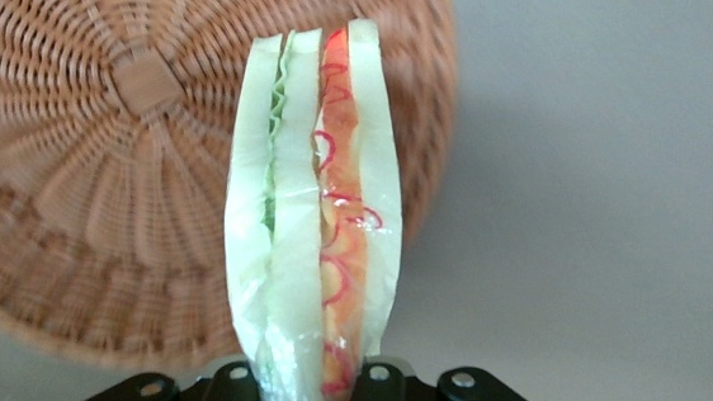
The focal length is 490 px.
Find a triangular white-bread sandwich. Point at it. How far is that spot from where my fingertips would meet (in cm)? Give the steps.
Where the fingertips would meet: pixel (313, 334), depth ≈ 16.3 cm
Triangular white-bread sandwich: pixel (313, 217), depth ≈ 13.2 cm
Forward = object depth - fingertip depth = 13.2 - 16.3 = -3.1 cm
Right of the fingertips ≈ 0.3 cm
Down from the fingertips ≈ -4.2 cm
Total distance = sqrt(forward^2 + right^2 + down^2) = sqrt((-3.1)^2 + 0.3^2 + (-4.2)^2) = 5.2 cm
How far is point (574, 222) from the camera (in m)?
0.270
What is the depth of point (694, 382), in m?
0.296
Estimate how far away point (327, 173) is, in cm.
14.0
